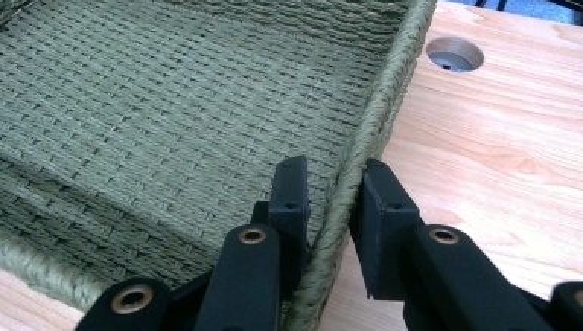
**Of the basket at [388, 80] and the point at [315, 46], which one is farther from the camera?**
The point at [315, 46], it's more distant.

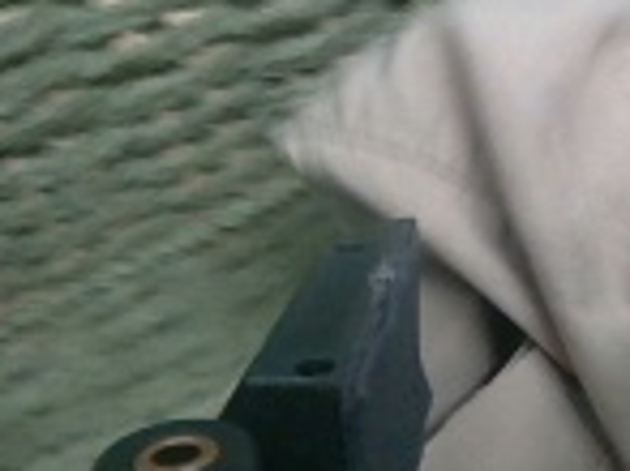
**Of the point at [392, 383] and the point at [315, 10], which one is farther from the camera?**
The point at [315, 10], it's more distant.

